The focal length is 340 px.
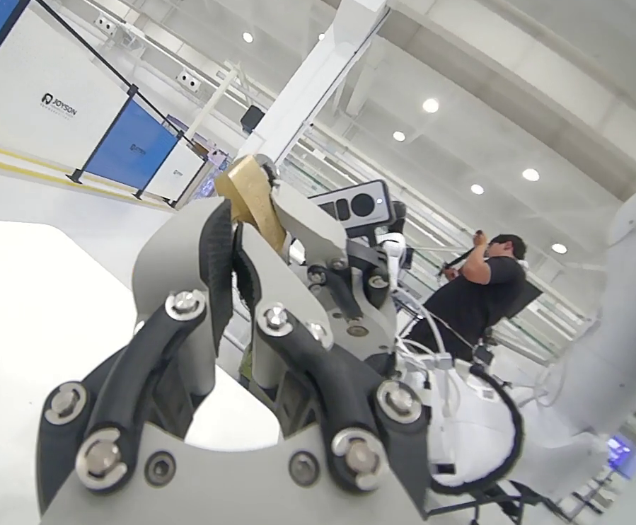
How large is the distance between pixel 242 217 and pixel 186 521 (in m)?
0.118

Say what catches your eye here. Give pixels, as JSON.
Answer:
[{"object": "brass lock", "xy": [255, 199]}]

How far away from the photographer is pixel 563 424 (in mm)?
451

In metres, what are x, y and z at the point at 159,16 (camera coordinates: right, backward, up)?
(-3.099, -5.838, 4.974)

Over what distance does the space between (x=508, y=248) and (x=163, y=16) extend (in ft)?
24.221

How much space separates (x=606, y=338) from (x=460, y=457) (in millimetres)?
215

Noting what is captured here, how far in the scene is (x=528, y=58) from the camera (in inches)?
201.53

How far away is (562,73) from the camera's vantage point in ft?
17.076

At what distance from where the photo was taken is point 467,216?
703.8 cm

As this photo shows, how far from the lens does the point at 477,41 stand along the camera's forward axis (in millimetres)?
5050

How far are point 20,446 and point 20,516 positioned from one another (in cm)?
5.9

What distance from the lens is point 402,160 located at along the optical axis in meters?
6.927

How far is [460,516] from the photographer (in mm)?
2547

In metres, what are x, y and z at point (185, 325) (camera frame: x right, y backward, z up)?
(-0.036, -0.089, -0.018)

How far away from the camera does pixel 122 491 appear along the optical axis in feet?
0.196
